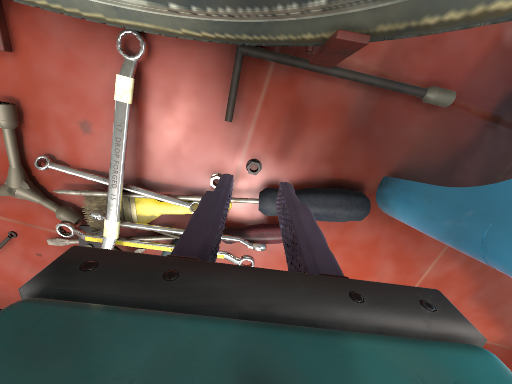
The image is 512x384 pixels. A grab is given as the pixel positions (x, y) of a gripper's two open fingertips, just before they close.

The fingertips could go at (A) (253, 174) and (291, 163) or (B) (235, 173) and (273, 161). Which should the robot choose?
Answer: B

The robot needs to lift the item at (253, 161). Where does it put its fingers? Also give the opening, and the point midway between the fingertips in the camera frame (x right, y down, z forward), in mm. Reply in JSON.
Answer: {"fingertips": [[238, 166], [270, 166]], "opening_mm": 38, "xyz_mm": [-2, -29, 262]}

